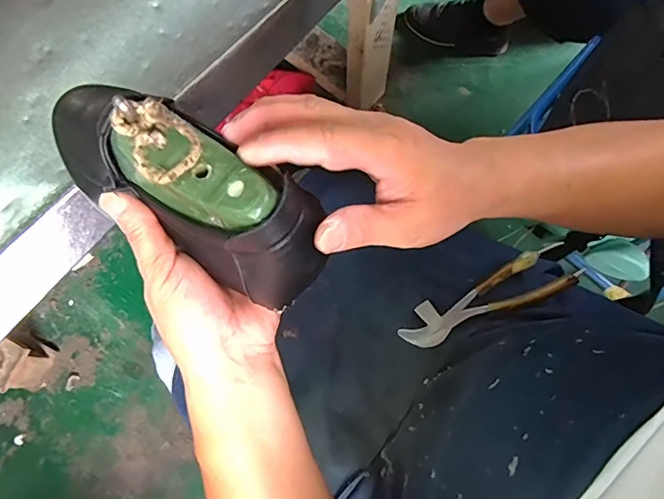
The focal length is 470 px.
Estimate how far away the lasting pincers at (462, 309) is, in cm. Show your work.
Endpoints: (419, 347), (582, 269)
Physical size ≈ 18.7 cm
Apparent size = √((582 - 419)² + (347 - 269)²) = 181 px
Distance from the camera = focal length · physical size / apparent size = 470 · 18.7 / 181 = 48.6 cm
